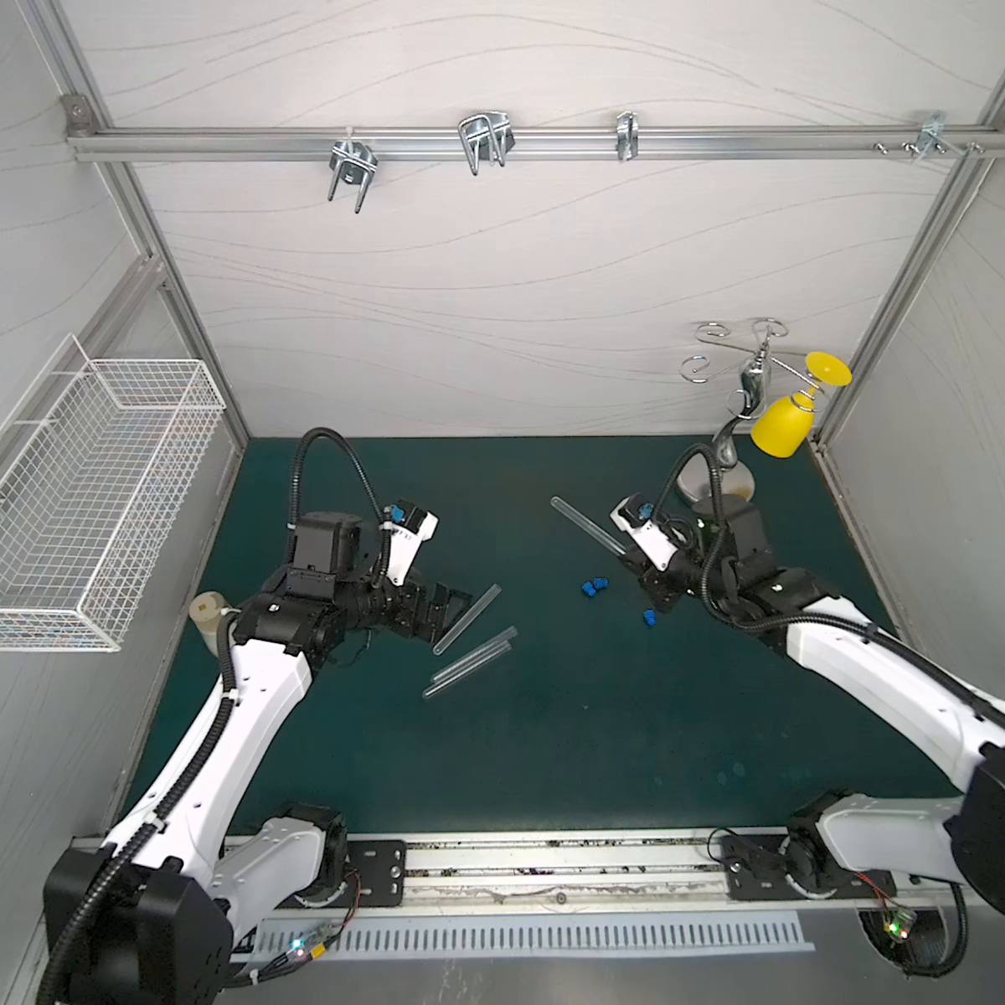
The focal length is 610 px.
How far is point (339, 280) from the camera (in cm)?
100.8
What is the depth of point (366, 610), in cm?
65.3
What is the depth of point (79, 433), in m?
0.752
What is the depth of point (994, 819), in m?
0.425
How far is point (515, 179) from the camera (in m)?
0.879
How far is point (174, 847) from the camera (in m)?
0.401
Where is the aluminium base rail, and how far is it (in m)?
(447, 875), 0.760 m
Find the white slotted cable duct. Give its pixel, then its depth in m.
(574, 935), 0.714 m
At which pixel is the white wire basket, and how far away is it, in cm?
(77, 497), 72.7 cm
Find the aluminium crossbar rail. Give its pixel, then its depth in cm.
(859, 141), 83.0 cm
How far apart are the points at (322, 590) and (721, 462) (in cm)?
76.7
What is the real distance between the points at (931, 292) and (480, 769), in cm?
101.1
